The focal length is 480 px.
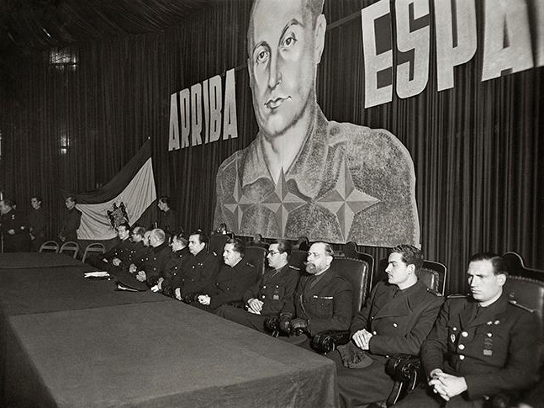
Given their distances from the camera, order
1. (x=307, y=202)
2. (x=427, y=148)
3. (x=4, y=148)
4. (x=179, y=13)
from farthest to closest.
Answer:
(x=4, y=148)
(x=179, y=13)
(x=307, y=202)
(x=427, y=148)

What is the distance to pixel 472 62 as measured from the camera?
143 inches

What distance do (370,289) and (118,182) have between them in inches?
310

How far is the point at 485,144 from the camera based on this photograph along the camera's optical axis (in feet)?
11.5

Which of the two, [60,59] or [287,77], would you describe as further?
[60,59]

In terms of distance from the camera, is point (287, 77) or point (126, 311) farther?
point (287, 77)

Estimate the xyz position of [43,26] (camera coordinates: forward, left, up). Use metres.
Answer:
(9.88, 4.73, 3.67)

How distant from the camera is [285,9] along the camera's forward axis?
19.1 ft

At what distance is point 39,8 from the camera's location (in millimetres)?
9102

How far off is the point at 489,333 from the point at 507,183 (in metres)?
1.38

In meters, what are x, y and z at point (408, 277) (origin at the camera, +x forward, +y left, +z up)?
(3.00, -0.86, -0.46)

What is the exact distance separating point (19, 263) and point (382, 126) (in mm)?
4325

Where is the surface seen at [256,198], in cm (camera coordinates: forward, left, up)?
(652, 21, 7)

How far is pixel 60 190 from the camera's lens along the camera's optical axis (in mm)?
11307

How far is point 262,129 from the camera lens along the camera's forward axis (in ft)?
21.2

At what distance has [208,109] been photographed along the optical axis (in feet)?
25.9

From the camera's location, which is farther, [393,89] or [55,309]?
[393,89]

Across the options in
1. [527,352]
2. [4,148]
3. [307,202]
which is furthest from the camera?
[4,148]

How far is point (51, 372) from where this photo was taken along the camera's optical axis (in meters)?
1.65

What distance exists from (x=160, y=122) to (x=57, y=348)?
8013 millimetres

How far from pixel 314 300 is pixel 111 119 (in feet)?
28.6

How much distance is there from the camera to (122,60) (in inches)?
417

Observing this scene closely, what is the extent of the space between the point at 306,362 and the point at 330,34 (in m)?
4.17
